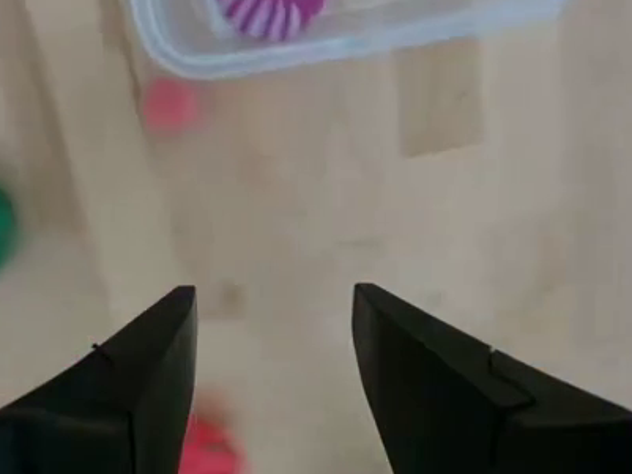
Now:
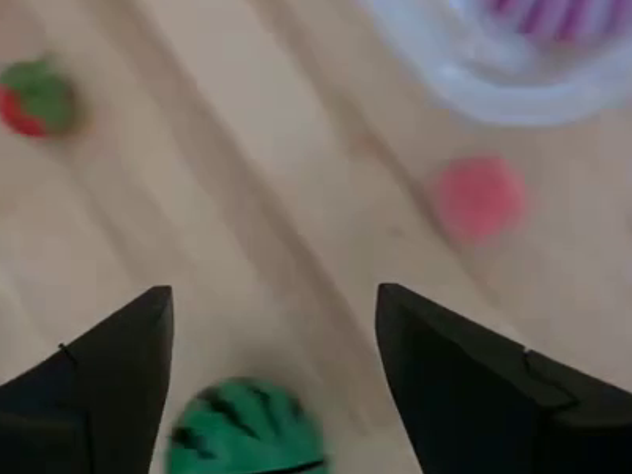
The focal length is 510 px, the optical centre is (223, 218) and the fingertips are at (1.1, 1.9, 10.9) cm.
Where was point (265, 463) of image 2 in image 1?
out of view
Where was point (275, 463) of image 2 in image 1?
out of view
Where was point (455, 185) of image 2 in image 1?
[158, 94]
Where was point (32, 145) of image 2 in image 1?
out of view
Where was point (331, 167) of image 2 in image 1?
[89, 47]
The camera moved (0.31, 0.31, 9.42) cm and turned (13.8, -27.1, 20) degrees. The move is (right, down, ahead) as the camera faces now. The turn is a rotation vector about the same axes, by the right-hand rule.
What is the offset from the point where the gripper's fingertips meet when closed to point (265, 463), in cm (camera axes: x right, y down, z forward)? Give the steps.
Same point in image 1: out of view, so can't triangulate
Depth ≈ 16.6 cm
Right of the camera = (x - centre x) · depth / focal length = (265 - 223) · 16.6 / 510 = 1.4 cm
Down from the camera = (y - centre y) · depth / focal length = (463 - 218) · 16.6 / 510 = 8.0 cm
Offset = (right, down, depth) - fingertips = (1.4, 8.0, 16.6) - (1.1, 1.9, 10.9) = (0.3, 6.1, 5.7) cm
Between the fingers? no
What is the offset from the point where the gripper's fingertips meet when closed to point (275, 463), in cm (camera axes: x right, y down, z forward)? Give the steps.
Same point in image 1: out of view, so can't triangulate
Depth ≈ 16.6 cm
Right of the camera = (x - centre x) · depth / focal length = (275 - 223) · 16.6 / 510 = 1.7 cm
Down from the camera = (y - centre y) · depth / focal length = (463 - 218) · 16.6 / 510 = 8.0 cm
Offset = (right, down, depth) - fingertips = (1.7, 8.0, 16.6) - (1.1, 1.9, 10.9) = (0.6, 6.1, 5.7) cm
Between the fingers? no
